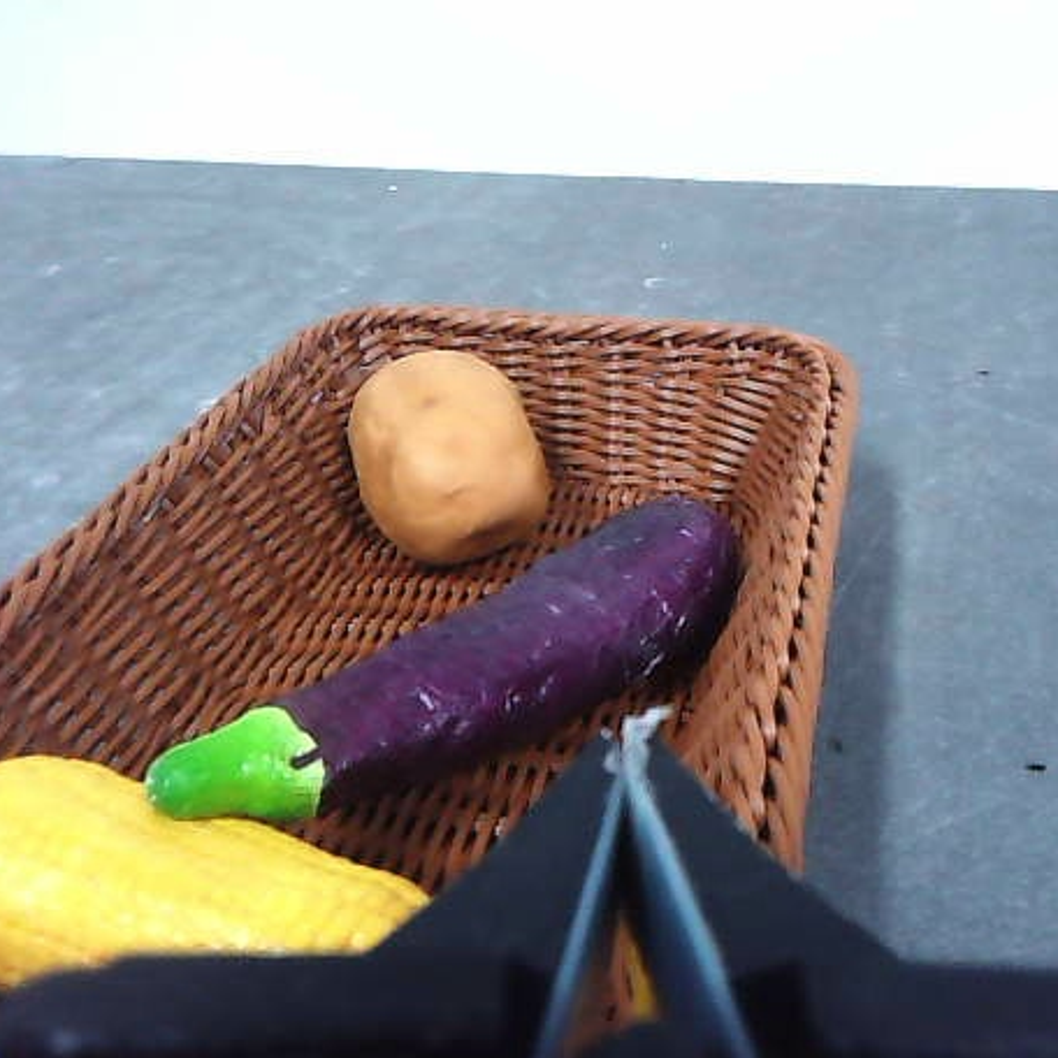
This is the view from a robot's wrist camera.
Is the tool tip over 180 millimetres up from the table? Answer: no
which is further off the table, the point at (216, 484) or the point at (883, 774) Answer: the point at (216, 484)
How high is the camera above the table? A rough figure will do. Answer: approximately 215 millimetres
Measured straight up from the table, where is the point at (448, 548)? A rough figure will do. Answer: approximately 34 millimetres
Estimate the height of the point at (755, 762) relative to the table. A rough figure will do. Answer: approximately 64 millimetres
